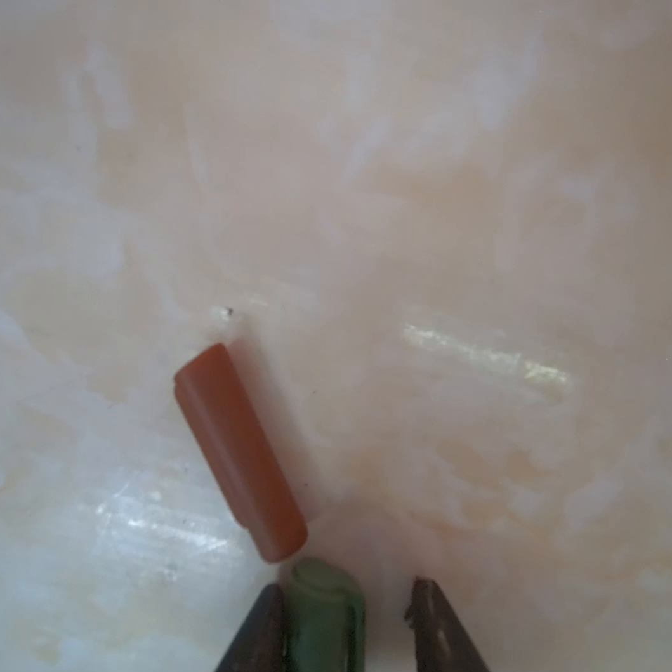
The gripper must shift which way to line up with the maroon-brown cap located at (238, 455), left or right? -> left
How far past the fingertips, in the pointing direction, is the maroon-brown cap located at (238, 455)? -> 8 mm
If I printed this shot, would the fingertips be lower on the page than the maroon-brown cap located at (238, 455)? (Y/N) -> Y
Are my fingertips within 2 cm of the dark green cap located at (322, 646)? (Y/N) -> Y
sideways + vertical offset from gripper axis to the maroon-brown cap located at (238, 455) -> left 22 mm; up 34 mm
